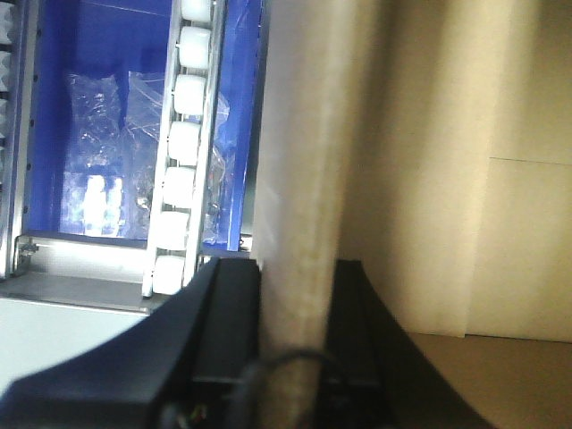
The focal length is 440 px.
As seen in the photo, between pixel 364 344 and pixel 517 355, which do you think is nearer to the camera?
pixel 364 344

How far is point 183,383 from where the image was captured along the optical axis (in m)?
0.071

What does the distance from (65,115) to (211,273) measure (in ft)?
2.636

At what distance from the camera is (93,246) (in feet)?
1.159

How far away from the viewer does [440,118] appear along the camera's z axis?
314 millimetres

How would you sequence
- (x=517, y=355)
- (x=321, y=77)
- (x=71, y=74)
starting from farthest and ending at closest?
1. (x=71, y=74)
2. (x=517, y=355)
3. (x=321, y=77)

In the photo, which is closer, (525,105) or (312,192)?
(312,192)

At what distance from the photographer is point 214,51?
34.2cm

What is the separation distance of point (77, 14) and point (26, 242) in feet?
1.902

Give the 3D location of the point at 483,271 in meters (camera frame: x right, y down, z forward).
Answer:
(0.154, 0.058, 0.330)

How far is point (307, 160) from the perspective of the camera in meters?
0.067

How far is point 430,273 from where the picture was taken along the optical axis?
0.323 meters

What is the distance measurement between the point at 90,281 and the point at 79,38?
61.1 cm

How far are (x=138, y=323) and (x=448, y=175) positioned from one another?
0.915 feet

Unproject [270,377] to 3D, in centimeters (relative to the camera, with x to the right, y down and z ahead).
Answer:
(-0.1, 3.3, 7.9)

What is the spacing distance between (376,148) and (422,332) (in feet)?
0.459

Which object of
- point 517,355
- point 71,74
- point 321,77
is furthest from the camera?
point 71,74

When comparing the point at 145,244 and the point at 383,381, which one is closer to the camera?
the point at 383,381

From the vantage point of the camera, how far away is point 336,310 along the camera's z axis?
0.093 meters

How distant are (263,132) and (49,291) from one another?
0.273 metres

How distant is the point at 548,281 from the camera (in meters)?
0.331

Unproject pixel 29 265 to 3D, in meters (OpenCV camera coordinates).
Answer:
(-0.196, 0.057, 0.354)

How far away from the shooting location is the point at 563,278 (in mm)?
330
